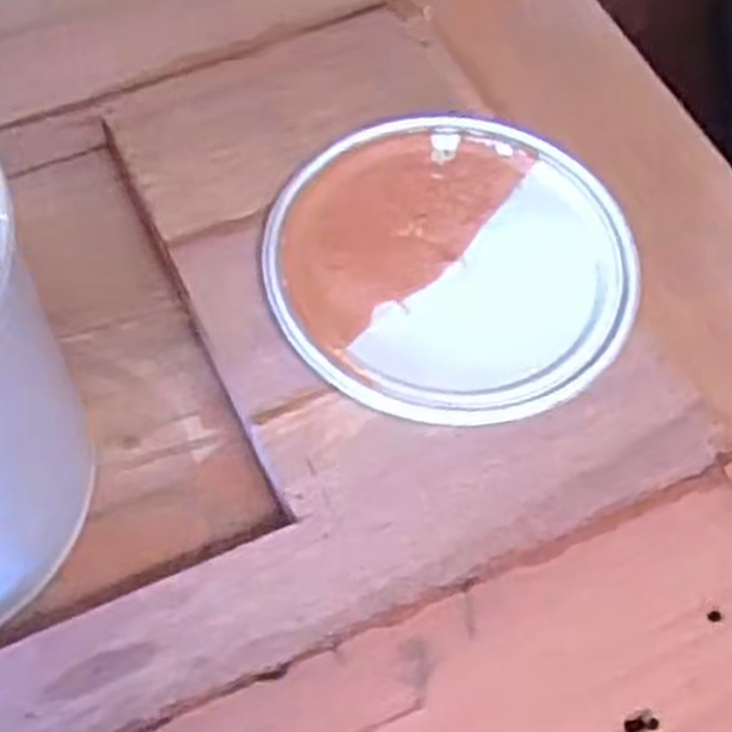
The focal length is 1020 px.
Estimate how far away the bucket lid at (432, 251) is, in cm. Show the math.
Endpoints: (260, 270), (640, 270)
Physical size ≈ 18.6 cm
Size in pixels = 640 - 260 = 380 px
Distance from the camera = focal length × physical size / size in pixels = 1020 × 18.6 / 380 = 49.9 cm
